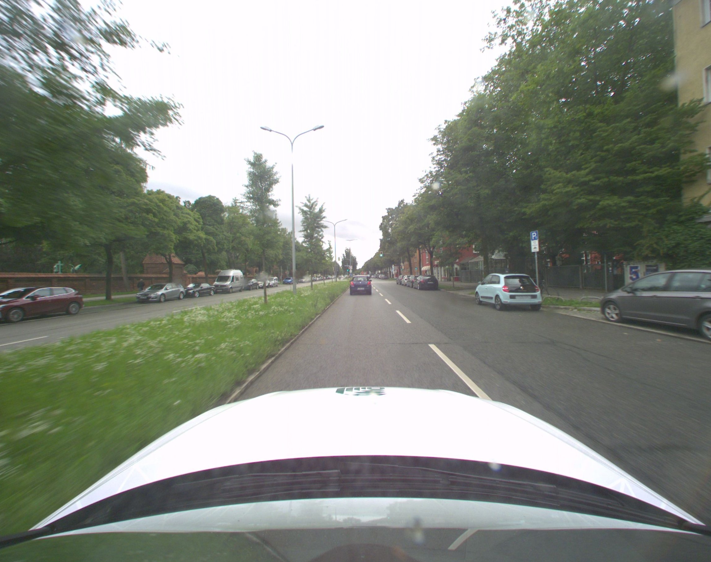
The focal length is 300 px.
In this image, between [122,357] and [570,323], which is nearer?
[122,357]

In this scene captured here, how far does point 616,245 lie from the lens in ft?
47.1

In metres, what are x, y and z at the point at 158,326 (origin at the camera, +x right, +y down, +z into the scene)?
(-5.14, 1.16, 7.84)

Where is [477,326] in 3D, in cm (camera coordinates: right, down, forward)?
(349, 129, 860)

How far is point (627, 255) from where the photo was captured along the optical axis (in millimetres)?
14317

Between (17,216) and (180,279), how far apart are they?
4634 cm

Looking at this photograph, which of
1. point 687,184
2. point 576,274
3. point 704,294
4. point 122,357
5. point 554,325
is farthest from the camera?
point 576,274

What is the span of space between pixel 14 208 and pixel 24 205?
0.60ft

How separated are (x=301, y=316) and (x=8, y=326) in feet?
47.5

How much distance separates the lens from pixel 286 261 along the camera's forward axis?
227 ft

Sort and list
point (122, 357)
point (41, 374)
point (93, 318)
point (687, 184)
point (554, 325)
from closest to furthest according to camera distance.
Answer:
point (41, 374) < point (122, 357) < point (554, 325) < point (687, 184) < point (93, 318)

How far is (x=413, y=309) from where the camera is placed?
13.0 m

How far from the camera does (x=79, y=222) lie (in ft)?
11.8

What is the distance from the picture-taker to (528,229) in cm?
1924

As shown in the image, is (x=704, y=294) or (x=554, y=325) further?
(x=554, y=325)

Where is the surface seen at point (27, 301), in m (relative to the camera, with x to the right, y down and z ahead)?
(-15.23, 0.94, 13.94)

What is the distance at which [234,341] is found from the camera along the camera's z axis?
17.6 feet

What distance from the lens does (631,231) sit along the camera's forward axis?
44.6 feet

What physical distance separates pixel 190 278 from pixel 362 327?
46.5 metres

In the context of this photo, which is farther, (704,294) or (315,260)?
(315,260)

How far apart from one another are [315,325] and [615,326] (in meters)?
8.86

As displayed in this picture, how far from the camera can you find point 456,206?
18.2 m

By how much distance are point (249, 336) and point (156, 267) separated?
43.7 m
